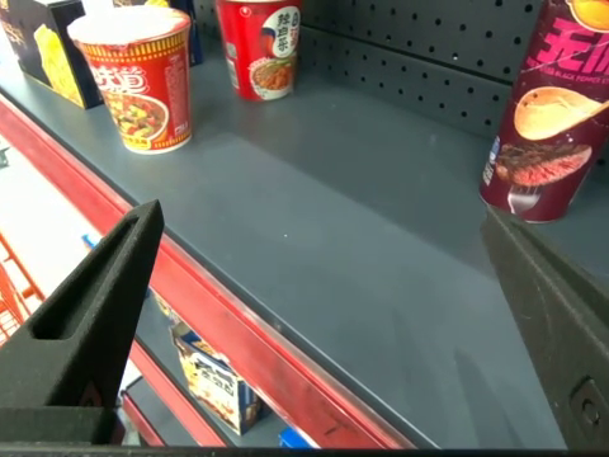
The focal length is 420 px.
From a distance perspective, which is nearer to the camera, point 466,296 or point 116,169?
point 466,296

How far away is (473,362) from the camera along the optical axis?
22.7cm

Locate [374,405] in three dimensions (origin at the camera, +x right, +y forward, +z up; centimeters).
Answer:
(3.5, 20.7, -8.8)

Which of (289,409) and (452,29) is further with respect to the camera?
(452,29)

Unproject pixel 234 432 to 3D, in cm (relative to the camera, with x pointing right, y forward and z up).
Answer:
(-10.1, 58.9, -29.1)

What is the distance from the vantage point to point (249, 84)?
44.4 centimetres

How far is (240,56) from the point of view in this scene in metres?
0.419

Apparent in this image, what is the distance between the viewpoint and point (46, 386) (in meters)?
0.066

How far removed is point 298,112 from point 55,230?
4.946ft

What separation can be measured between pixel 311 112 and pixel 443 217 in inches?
7.54

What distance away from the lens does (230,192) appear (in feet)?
1.106

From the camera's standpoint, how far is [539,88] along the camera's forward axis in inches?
9.92

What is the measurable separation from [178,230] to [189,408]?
42.8 cm

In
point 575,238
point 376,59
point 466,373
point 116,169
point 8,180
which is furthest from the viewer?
point 8,180

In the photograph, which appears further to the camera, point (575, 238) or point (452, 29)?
point (452, 29)

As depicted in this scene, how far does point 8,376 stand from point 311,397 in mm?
183

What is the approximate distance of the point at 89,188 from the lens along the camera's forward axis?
36.9 cm

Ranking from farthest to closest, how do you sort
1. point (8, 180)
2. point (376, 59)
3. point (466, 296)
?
point (8, 180), point (376, 59), point (466, 296)

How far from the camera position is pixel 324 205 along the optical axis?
0.324m

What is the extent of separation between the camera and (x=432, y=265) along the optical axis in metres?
0.277

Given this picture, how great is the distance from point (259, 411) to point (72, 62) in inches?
19.25

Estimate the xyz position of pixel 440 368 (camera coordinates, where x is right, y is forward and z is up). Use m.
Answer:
(0.073, 0.224, -0.075)

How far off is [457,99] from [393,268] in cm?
21.8
